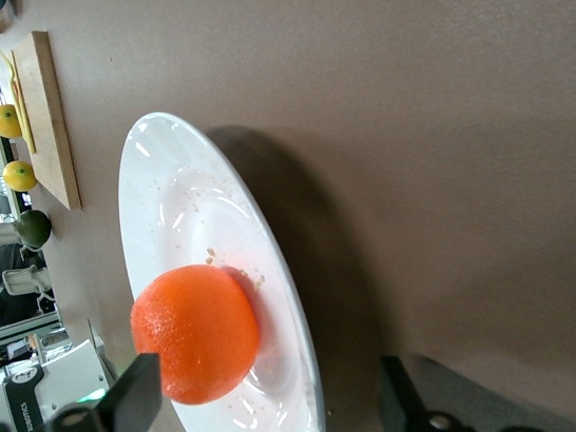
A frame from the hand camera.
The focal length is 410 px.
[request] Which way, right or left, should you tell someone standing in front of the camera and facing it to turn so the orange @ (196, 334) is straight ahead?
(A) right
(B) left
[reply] A
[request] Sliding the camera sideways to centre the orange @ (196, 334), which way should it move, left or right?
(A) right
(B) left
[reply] B
